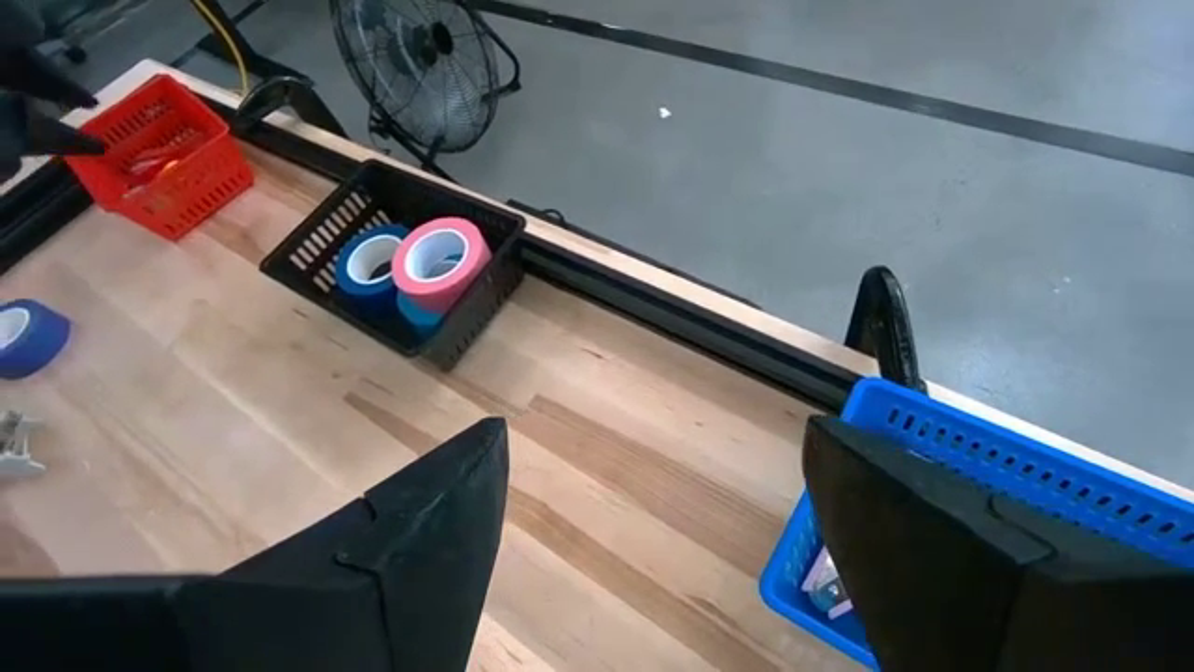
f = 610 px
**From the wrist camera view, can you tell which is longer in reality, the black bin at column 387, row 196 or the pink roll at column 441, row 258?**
The black bin

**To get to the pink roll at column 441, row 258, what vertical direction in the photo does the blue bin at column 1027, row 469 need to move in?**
Up

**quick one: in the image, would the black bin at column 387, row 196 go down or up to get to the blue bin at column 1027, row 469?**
Down

